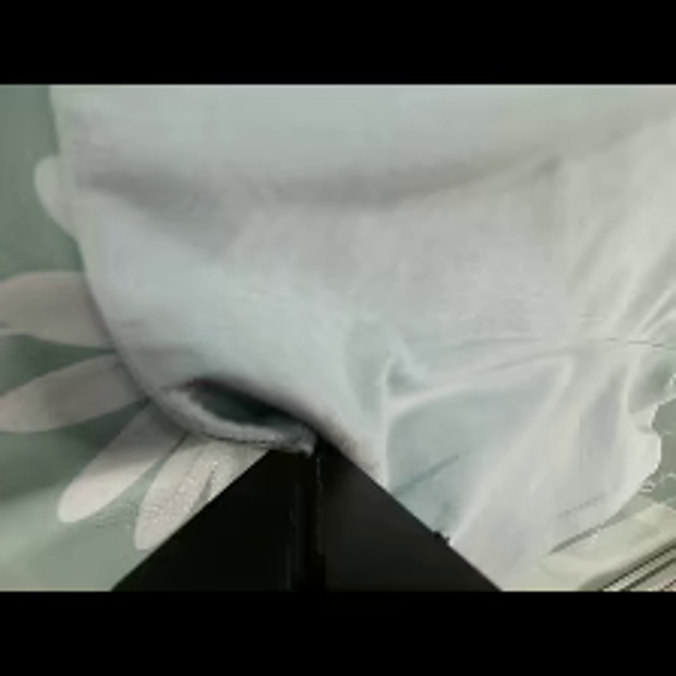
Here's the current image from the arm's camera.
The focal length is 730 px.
(1) Tell me the distance between the camera and the spot at (191,294). Reply in plain English.
Solution: Relative to the camera, the spot at (191,294) sits at a depth of 125 mm.
(2) Could you estimate how far the spot at (107,333) is from the camera? Reply in plain English.
Solution: From the lens, the spot at (107,333) is about 121 mm away.
(3) Is the spot at (167,206) nearer than 300 mm to the camera or not?
Solution: yep
